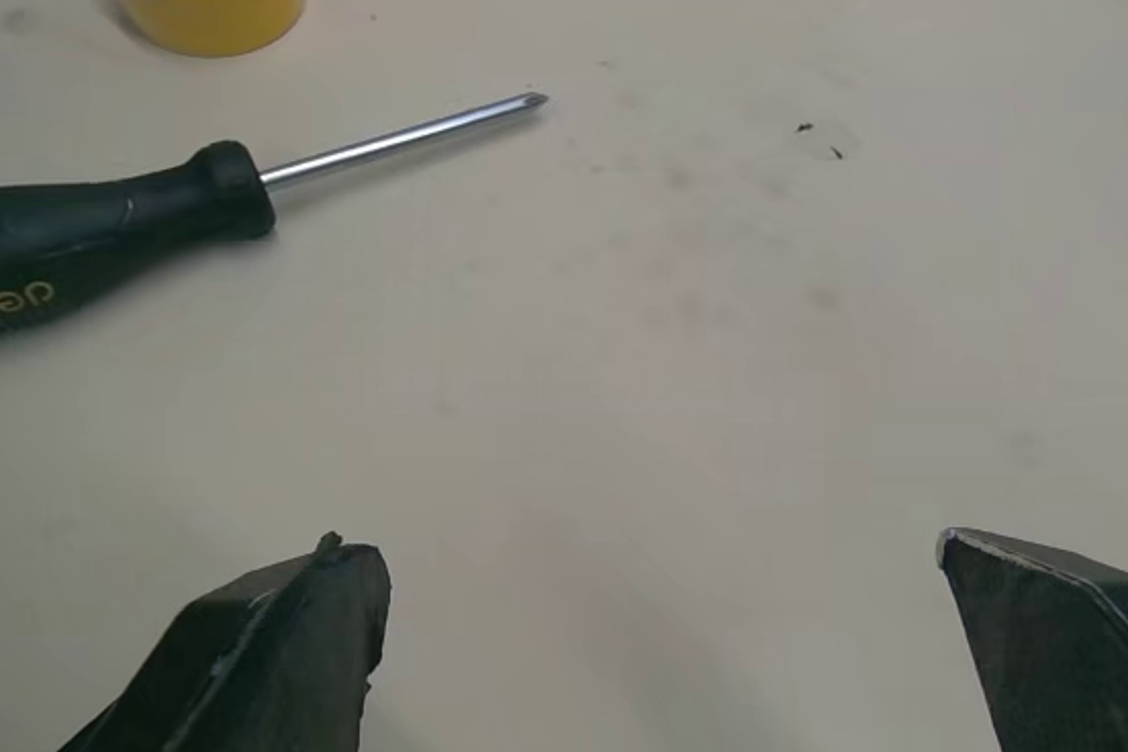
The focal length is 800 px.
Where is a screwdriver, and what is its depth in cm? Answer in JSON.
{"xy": [43, 248], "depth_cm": 14.9}
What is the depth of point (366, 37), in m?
0.184
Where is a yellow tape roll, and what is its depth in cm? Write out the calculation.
Location: (189, 17)
Endpoints: (133, 19), (297, 19)
Span in pixels = 297 - 133 = 164 px
Real span ≈ 3.6 cm
Distance = focal length × real span / span in pixels = 800 × 3.6 / 164 = 17.6 cm
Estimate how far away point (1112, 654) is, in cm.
6.7
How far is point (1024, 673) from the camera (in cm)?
8.1
